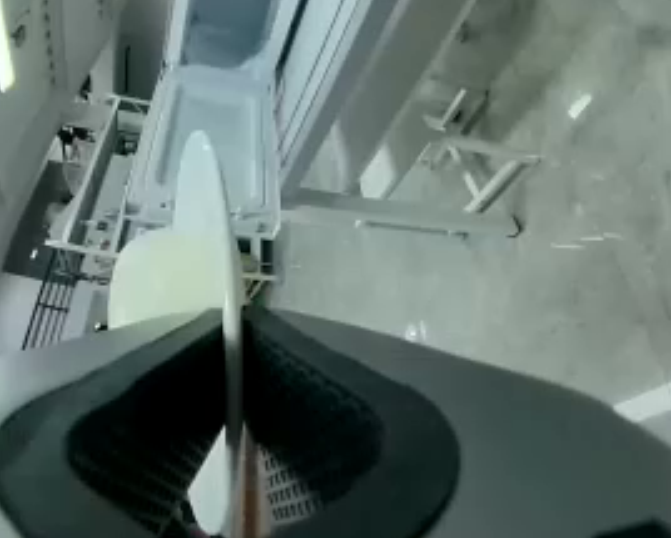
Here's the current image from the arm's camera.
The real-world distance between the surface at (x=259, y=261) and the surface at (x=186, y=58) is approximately 9.0 ft.
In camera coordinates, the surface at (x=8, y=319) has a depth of 10.2 ft.
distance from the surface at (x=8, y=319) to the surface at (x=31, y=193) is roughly 4.5 ft
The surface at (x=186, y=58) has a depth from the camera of 2.2 ft.
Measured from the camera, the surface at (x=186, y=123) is 2.0 ft away.
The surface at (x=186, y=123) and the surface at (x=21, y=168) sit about 11.9 ft from each other.
